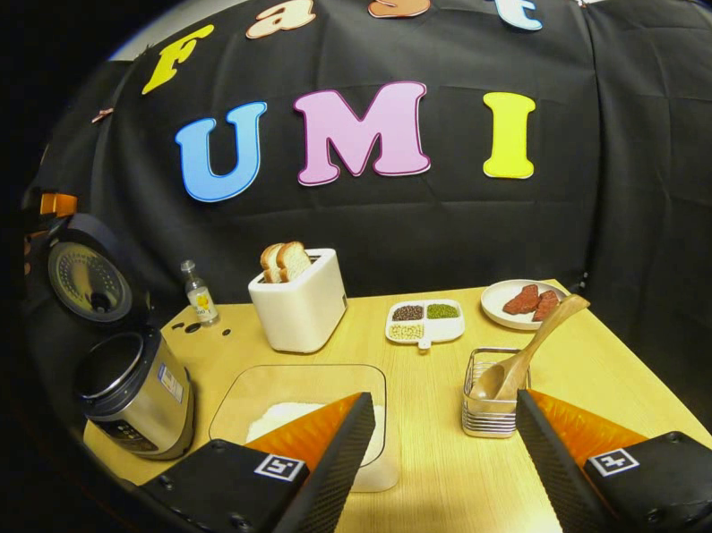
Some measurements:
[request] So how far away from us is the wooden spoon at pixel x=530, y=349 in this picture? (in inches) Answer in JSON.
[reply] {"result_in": 11.1}
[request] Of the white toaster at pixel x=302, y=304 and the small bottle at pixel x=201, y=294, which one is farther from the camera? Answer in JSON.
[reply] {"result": "small bottle"}
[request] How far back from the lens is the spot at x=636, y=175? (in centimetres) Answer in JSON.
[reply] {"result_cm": 50.7}
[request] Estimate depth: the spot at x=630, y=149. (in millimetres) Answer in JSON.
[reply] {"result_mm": 500}
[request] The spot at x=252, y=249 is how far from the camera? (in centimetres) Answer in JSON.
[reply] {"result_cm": 80.5}
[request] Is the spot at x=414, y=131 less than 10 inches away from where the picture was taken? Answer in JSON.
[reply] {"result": false}
